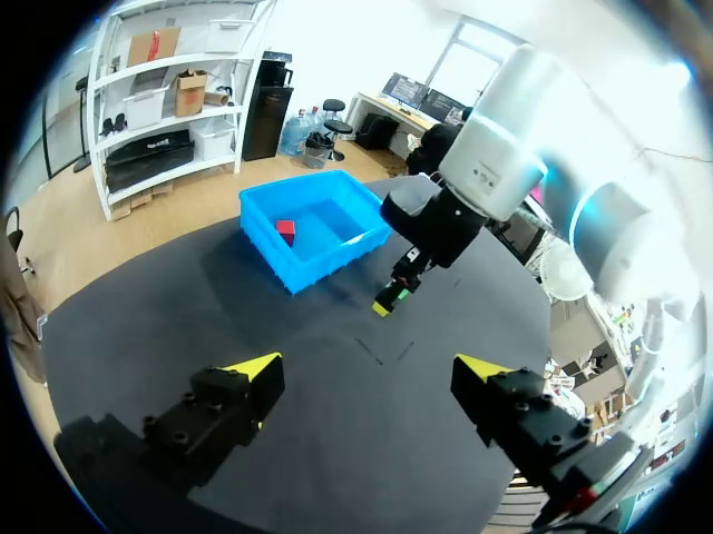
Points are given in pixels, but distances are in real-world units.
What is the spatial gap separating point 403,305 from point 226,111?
1594mm

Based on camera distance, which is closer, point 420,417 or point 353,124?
point 420,417

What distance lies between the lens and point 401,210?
252 mm

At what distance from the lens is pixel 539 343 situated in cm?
48.2

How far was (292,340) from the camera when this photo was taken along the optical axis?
271 millimetres

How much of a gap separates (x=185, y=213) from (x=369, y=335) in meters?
1.460

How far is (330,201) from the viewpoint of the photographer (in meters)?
0.472

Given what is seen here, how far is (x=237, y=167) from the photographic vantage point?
4.858 feet

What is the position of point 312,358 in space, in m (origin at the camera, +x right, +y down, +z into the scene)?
(-0.066, 0.105, 0.266)

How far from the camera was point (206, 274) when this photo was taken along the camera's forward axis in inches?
10.76

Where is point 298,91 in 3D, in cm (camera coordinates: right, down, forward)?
(-62.4, -163.0, 158.5)

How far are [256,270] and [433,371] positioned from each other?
30.0cm

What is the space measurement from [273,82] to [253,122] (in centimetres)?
37.1

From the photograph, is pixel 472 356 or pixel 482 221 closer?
pixel 482 221

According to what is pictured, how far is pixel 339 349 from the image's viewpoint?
0.943ft

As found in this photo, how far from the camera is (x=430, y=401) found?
286 mm

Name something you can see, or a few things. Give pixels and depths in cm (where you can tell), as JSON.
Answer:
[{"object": "blue plastic box", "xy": [315, 263], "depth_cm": 28.0}, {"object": "red cube", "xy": [287, 233]}]

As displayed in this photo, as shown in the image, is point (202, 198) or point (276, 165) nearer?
point (202, 198)
